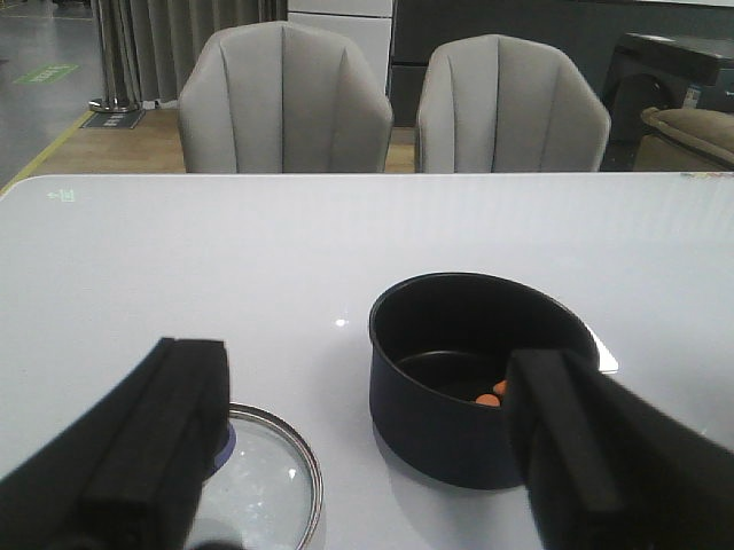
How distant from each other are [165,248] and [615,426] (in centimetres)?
65.8

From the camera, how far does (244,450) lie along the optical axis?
42.0cm

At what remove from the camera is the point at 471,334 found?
0.516 m

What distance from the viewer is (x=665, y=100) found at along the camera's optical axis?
204.7 cm

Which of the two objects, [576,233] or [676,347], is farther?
[576,233]

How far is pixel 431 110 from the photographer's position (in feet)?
4.245

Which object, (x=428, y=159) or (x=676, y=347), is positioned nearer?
(x=676, y=347)

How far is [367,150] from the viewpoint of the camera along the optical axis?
1315 millimetres

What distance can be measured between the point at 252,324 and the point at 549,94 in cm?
110.1

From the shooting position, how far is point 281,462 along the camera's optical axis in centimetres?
41.4

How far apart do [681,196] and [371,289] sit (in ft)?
2.019

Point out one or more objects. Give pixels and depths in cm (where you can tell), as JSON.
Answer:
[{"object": "glass lid", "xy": [270, 481]}, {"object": "pot", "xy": [459, 424], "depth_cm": 36.3}]

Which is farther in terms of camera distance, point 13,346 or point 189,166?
point 189,166

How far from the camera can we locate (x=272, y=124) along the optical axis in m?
1.353

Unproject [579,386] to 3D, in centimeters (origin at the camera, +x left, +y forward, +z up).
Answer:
(-3.6, 9.6, -2.3)

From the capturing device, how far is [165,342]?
0.363 feet

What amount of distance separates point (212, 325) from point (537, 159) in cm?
109.5

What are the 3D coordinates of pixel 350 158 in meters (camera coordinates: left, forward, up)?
(0.042, 1.342, 0.217)
